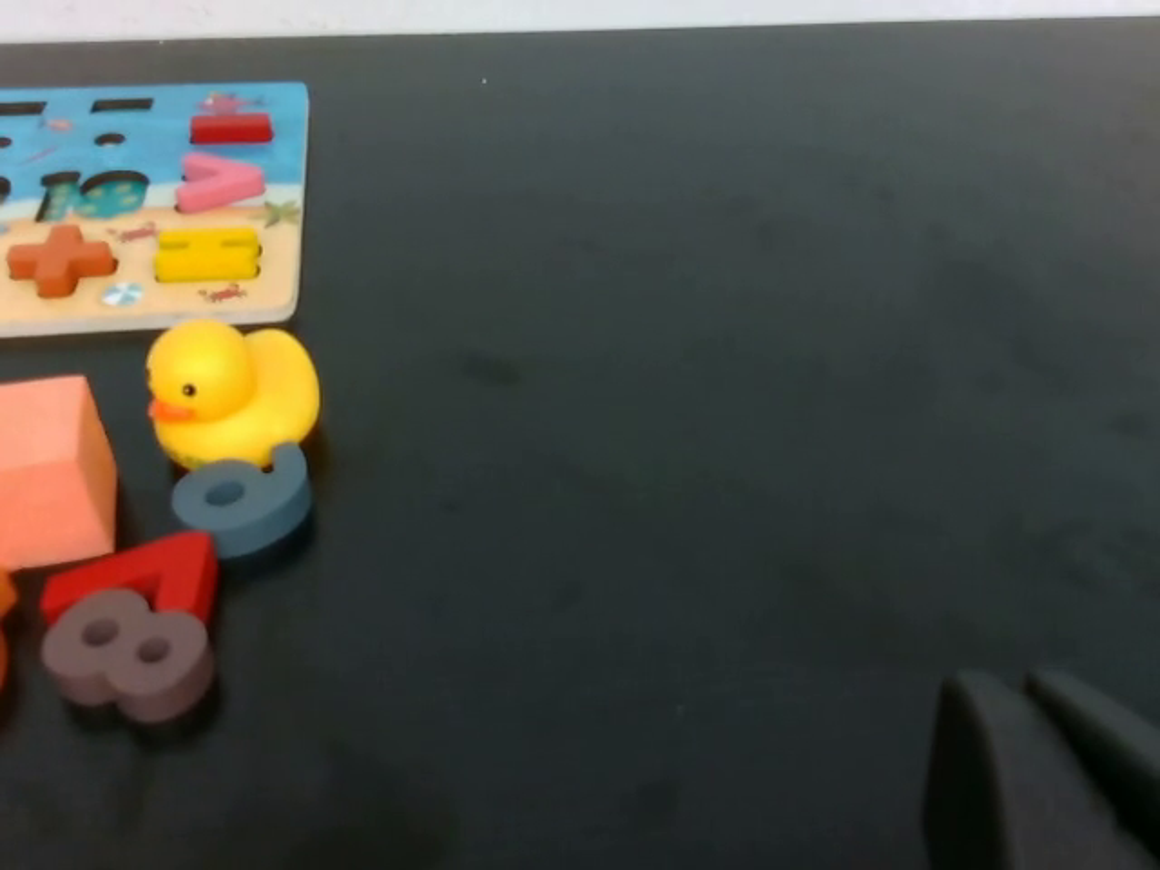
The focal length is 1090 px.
The board at (x=154, y=198) is the target; the vertical direction the yellow duck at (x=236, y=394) needs to travel in the image is up.
For horizontal centring in the image, the board at (x=154, y=198) has to move to the right.
